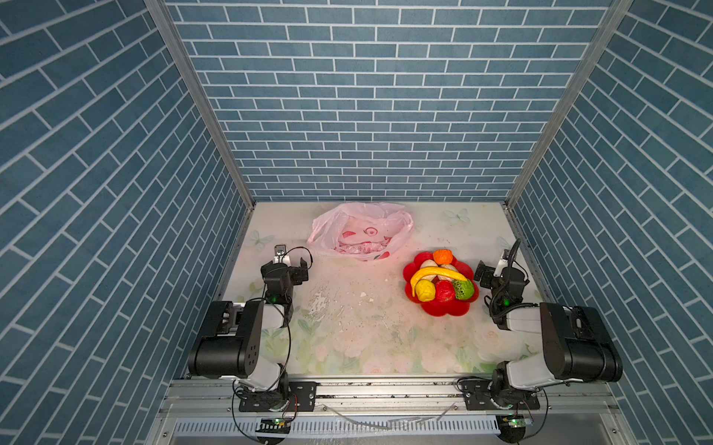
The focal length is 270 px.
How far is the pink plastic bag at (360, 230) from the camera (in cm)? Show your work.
Actual size ≈ 34.0 cm
Opposite edges: (310, 228), (411, 233)
Apparent size = √((411 - 310)² + (233 - 228)²) = 101 px
Depth = focal length × actual size / apparent size = 270 × 34.0 / 101 = 90.9 cm
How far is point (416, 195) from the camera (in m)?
1.254
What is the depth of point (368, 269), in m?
1.021
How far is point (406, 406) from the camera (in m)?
0.743
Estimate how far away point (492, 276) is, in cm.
85.3
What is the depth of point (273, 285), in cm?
71.5
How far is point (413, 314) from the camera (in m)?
0.909
